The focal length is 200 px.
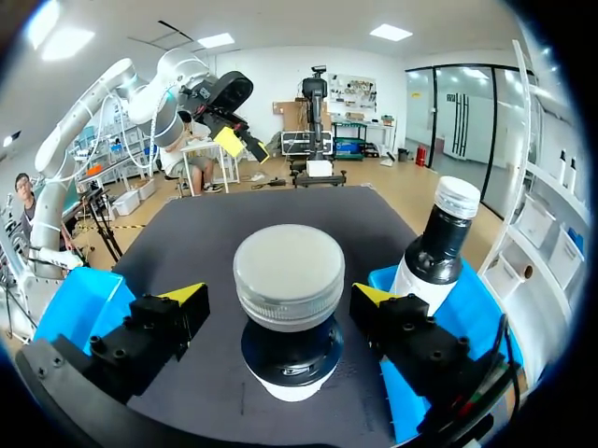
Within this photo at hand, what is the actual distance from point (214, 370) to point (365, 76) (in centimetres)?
478.1

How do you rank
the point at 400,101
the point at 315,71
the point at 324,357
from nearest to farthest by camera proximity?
1. the point at 324,357
2. the point at 315,71
3. the point at 400,101

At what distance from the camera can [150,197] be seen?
2556mm

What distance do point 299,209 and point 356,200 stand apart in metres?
0.170

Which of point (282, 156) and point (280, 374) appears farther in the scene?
point (282, 156)

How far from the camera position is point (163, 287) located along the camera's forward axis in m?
0.279

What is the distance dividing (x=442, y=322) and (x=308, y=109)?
7.936 feet

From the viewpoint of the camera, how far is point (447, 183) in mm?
110

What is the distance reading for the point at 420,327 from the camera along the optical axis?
0.054m

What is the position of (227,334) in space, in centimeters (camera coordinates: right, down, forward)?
(-7.9, 15.4, 21.9)

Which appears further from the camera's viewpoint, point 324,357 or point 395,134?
point 395,134

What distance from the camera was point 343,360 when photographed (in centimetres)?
18.2

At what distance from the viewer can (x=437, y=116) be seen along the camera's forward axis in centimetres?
265.8

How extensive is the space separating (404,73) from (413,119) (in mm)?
1175

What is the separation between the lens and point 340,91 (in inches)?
135.08

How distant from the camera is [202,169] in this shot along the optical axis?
7.268 feet

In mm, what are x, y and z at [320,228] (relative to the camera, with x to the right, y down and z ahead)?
(72, 22, 425)

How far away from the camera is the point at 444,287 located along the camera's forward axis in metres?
0.120

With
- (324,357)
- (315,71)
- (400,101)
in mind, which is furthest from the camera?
(400,101)

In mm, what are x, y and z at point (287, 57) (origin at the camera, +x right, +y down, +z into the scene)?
(-5, -3248, 3013)

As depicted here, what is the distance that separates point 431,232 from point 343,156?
373.9cm

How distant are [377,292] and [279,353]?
5.6 centimetres

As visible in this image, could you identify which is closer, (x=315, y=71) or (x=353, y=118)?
(x=315, y=71)
